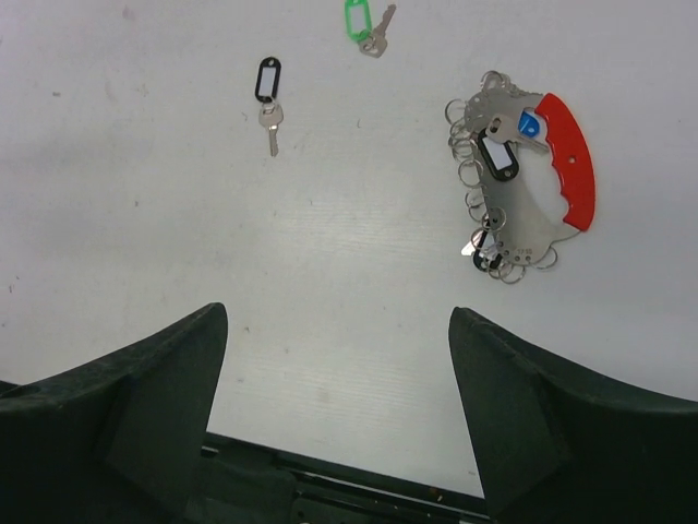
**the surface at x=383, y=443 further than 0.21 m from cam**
yes

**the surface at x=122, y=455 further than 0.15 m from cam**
no

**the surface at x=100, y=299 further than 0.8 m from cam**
no

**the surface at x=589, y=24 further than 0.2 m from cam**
yes

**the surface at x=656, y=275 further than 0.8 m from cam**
no

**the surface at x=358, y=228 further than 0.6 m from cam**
no

